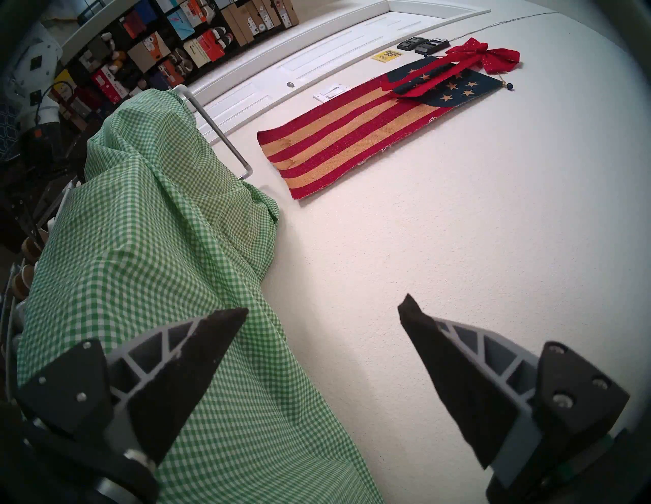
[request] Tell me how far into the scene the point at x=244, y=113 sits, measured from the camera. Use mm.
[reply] 1218
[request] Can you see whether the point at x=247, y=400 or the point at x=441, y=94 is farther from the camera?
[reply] point at x=441, y=94
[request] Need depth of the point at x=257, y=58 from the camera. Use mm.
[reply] 1464
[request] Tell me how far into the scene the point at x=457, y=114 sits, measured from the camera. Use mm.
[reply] 609
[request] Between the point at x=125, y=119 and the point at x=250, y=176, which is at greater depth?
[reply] point at x=250, y=176
